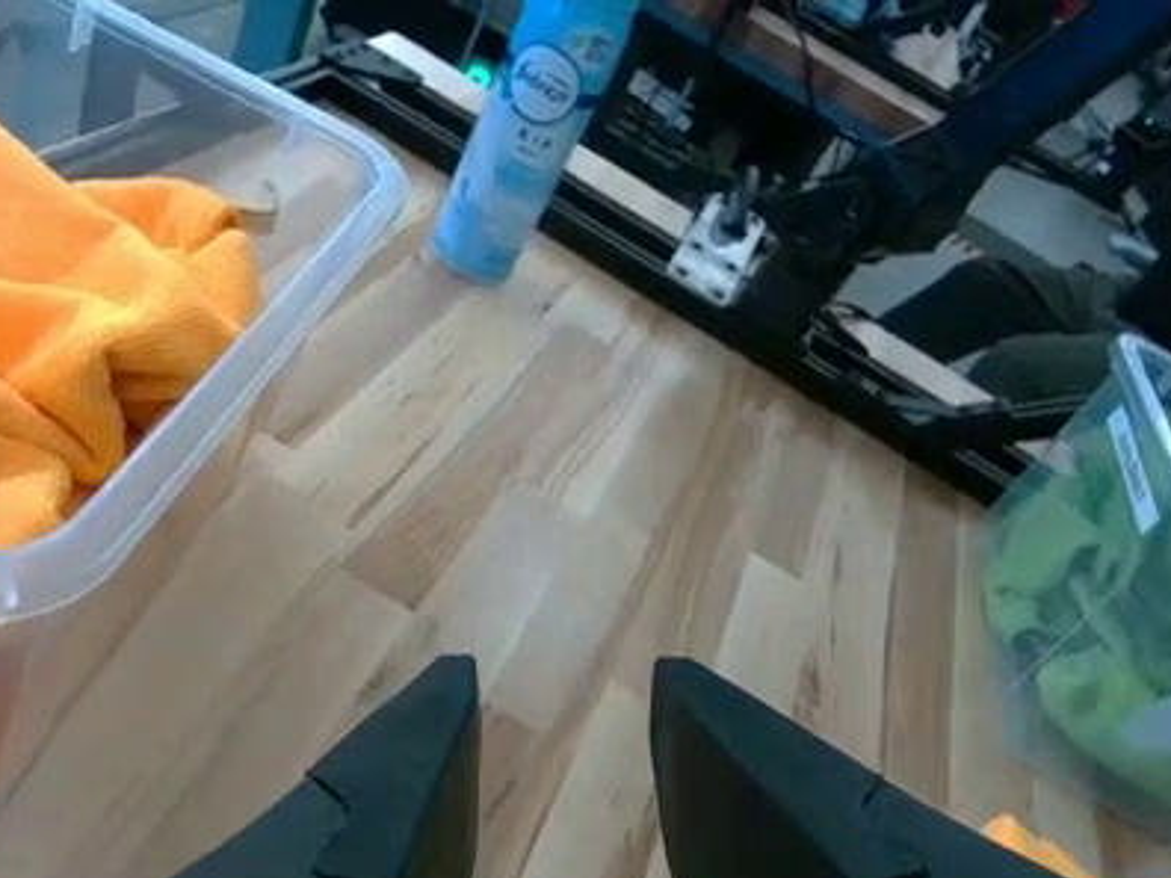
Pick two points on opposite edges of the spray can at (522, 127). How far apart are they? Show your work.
Physical span ~ 6.0 cm
Endpoints: (479, 110), (574, 149)
Span in the image = sqrt((574 - 479)**2 + (149 - 110)**2) = 103 px
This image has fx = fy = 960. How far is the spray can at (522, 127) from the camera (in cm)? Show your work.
Distance = focal length * physical span / span in the image = 960 * 6.0 / 103 = 55.9 cm
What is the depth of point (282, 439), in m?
0.450
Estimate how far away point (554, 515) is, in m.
0.491
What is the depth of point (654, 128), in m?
2.654
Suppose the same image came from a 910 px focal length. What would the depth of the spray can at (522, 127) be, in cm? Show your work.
Distance = focal length * physical span / span in the image = 910 * 6.0 / 103 = 53.0 cm
